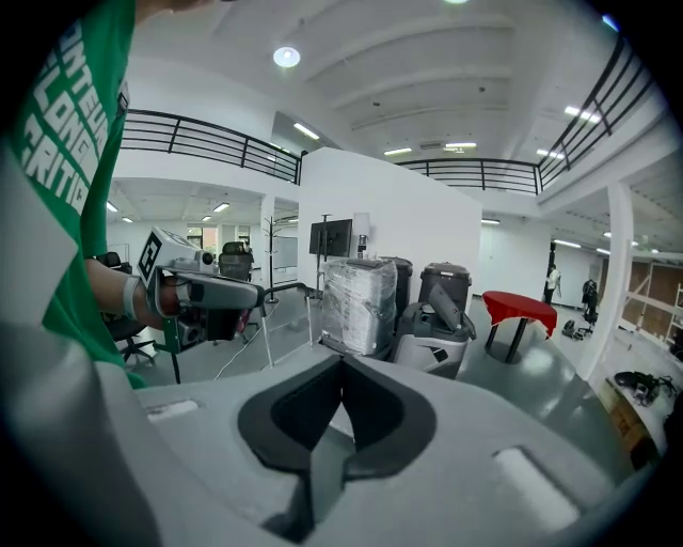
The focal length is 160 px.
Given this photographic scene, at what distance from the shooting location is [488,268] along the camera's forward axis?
12.587 feet

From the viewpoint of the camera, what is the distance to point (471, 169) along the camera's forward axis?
3.019 metres

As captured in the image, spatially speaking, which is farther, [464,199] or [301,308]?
[301,308]

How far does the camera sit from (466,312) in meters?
2.084

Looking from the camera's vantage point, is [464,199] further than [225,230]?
No

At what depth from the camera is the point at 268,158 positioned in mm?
3097

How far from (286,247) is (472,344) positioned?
4.585m

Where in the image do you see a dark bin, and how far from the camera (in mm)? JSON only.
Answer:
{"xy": [446, 281], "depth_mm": 1611}

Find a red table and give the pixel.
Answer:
[519,309]

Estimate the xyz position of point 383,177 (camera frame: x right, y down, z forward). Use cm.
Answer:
(74.0, -178.9, 266.6)

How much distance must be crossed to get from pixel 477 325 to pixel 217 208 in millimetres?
6807

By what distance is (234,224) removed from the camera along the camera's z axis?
682.1 centimetres

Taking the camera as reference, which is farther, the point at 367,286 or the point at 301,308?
the point at 301,308

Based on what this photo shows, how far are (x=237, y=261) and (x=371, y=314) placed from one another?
1.843 m

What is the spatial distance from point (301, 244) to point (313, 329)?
8.073ft

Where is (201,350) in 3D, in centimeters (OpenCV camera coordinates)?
(-162.3, 86.4, 139.6)

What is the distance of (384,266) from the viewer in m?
1.344

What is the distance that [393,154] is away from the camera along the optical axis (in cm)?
612.5

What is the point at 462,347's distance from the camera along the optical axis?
92.4cm
